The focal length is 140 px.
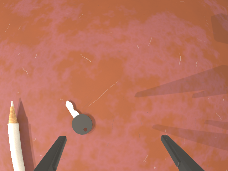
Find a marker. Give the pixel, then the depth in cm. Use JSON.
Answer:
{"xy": [15, 141], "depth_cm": 12.6}

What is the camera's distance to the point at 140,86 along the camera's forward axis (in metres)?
0.162

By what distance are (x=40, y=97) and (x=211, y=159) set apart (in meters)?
0.230

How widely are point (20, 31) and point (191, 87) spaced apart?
0.822ft

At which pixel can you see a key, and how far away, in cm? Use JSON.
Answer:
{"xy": [79, 120], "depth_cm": 14.6}

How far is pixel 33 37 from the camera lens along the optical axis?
6.73 inches

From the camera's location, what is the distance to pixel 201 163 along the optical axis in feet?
0.468

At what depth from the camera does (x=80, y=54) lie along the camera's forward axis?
16.7 cm

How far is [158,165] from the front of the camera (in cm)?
14.1

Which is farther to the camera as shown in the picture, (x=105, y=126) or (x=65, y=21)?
(x=65, y=21)

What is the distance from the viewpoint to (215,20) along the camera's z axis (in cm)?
20.0

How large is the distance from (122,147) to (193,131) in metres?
0.089

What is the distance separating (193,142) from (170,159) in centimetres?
3.6

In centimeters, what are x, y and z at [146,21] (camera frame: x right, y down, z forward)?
(4.6, -8.9, 18.5)

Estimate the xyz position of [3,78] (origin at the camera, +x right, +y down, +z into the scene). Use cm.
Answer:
(-14.8, -0.9, 15.4)

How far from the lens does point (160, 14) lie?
0.191 metres

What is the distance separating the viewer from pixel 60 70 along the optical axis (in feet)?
0.529
